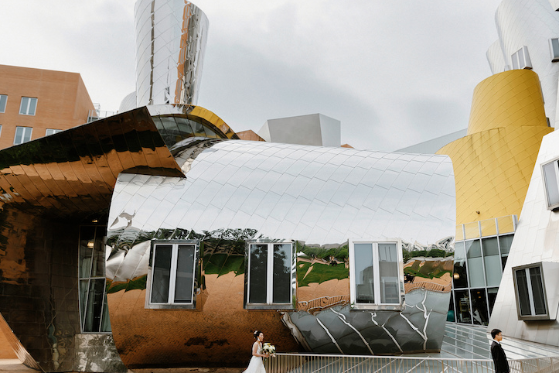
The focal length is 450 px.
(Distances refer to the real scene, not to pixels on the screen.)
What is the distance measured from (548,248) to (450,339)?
540cm

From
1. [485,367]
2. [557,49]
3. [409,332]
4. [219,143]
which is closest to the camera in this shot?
[485,367]

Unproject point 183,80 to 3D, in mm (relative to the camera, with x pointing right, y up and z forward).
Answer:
(-4661, 5125, 22036)

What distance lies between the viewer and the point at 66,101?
43825mm

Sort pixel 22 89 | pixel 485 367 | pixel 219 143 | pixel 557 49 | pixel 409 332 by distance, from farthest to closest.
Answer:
pixel 22 89 > pixel 557 49 > pixel 219 143 > pixel 409 332 > pixel 485 367

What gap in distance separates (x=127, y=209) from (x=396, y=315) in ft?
28.3

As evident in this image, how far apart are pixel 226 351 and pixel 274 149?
276 inches

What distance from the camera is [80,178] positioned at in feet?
46.9

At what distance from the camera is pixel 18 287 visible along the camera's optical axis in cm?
1625

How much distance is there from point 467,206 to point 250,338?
1927cm

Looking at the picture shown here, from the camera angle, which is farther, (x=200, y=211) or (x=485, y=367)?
(x=200, y=211)

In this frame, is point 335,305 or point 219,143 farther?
point 219,143

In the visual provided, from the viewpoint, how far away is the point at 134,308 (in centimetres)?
1307

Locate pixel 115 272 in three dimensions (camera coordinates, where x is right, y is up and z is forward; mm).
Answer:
(-4834, -2528, 13166)

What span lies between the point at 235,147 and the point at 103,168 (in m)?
4.51

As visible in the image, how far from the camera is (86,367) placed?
56.3 ft

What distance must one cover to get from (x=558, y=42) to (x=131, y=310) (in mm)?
30369

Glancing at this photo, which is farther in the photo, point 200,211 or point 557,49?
point 557,49

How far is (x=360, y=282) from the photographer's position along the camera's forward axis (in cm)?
1279

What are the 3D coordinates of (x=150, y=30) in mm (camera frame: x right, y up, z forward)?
(-6302, 7598, 22250)

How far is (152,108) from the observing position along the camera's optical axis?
16.5 metres

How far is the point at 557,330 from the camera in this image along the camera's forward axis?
49.1ft

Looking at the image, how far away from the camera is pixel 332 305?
1280 centimetres
